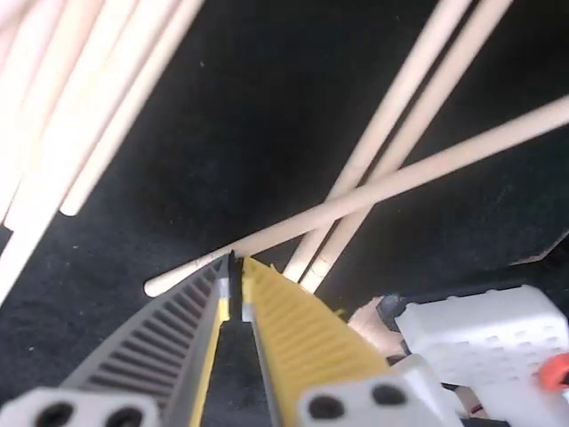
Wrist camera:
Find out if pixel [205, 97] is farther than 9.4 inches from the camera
no
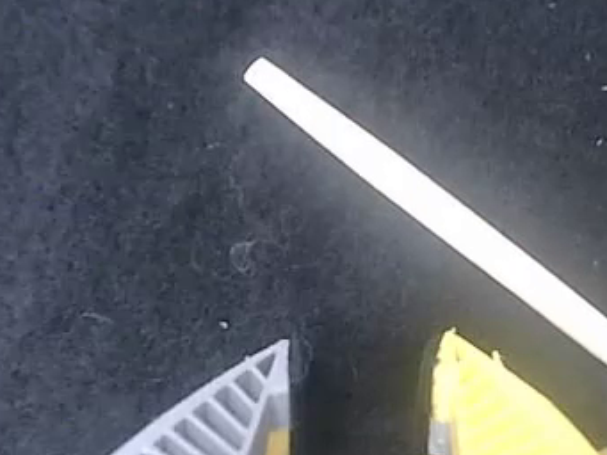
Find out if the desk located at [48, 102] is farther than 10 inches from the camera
no
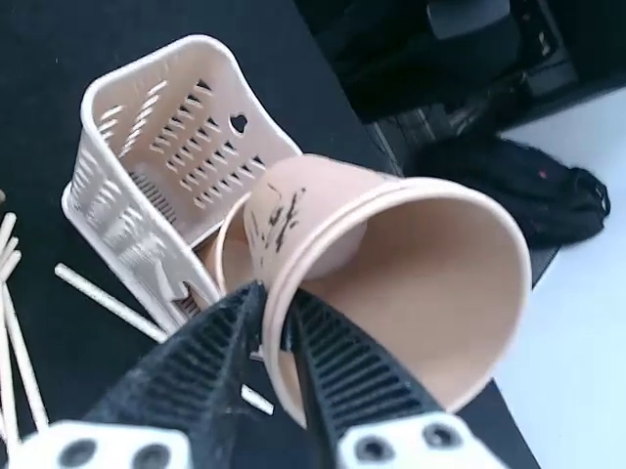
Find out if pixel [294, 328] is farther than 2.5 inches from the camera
yes
